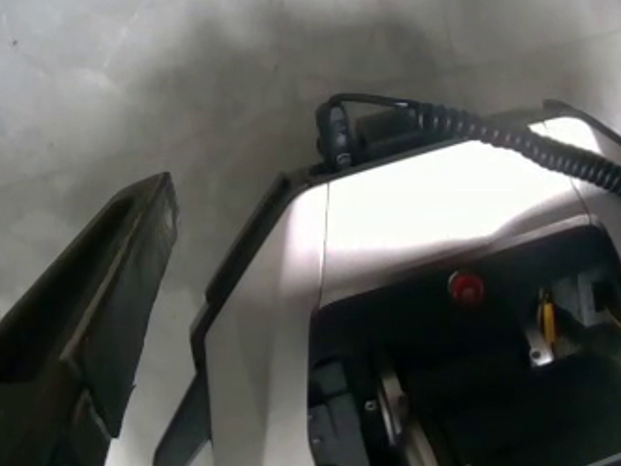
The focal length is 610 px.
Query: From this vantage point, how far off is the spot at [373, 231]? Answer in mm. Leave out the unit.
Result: 469
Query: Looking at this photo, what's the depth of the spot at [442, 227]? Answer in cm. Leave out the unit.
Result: 47.3
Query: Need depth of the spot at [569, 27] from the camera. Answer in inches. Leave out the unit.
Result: 26.8
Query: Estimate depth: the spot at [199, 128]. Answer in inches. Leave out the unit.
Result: 25.9
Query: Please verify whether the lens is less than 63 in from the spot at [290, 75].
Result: yes
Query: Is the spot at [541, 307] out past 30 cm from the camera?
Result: yes
